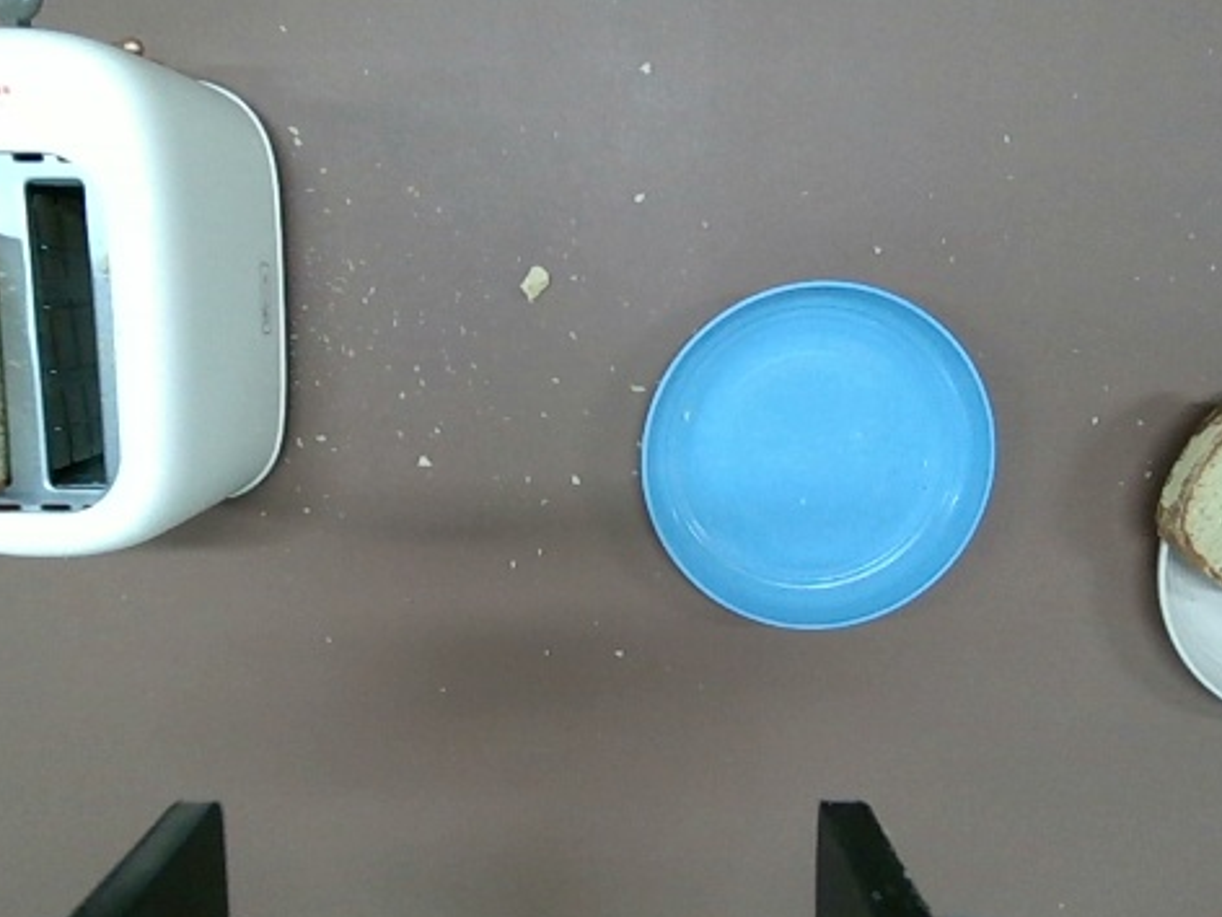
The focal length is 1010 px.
Q1. What is the distance between the camera and the blue plate?
A1. Looking through the camera, the blue plate is about 57.7 cm away.

Q2. Is the blue plate's width under 8.5 cm? True or false?
A2. False

Q3. How distant is the blue plate seen at [819, 433] from the toaster seen at [122, 185]?
A3. As the crow flies, the toaster seen at [122, 185] to the blue plate seen at [819, 433] is 37.8 cm.

Q4. Tell me how far into the scene the toaster sits, measured from the camera.
A4. Along the camera's viewing axis, the toaster is 40.7 cm out.

